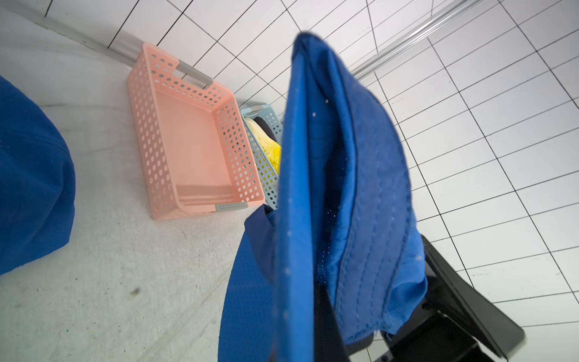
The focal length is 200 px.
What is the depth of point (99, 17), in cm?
34.1
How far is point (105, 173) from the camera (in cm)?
30.0
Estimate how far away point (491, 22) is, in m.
0.537
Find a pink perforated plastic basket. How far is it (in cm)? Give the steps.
Location: (187, 141)
Edge pixels: (136, 137), (241, 116)
Span in pixels = √((241 - 136)² + (137 - 116)²) = 107 px
Real span ≈ 22.3 cm
Distance from the camera = focal length × real span / span in pixels = 200 × 22.3 / 107 = 41.7 cm
